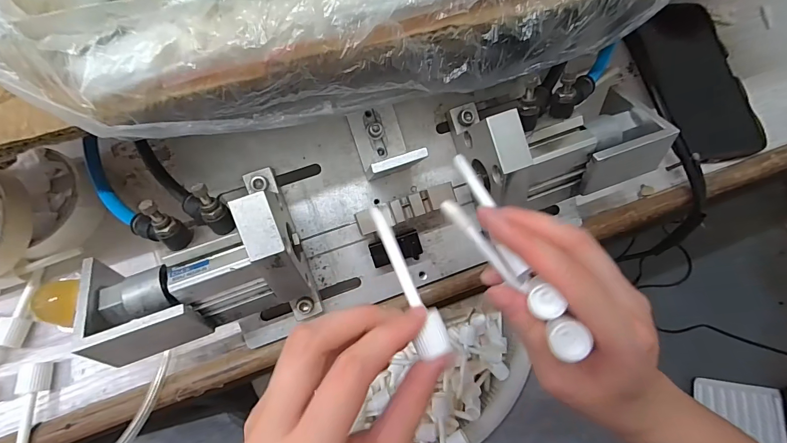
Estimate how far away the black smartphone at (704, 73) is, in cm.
35.8
